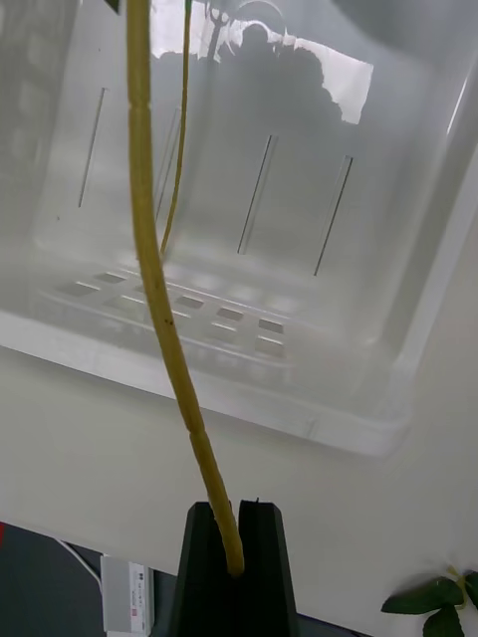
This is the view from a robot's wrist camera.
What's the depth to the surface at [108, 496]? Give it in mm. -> Estimated at 299 millimetres.
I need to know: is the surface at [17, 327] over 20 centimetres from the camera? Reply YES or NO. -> NO
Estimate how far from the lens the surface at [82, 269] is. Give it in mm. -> About 241 millimetres.
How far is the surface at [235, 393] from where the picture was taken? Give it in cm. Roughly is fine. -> The depth is 15 centimetres.
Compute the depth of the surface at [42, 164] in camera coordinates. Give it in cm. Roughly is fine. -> 24 centimetres or so.
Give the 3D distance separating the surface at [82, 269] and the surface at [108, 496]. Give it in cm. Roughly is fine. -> Looks like 18 centimetres.
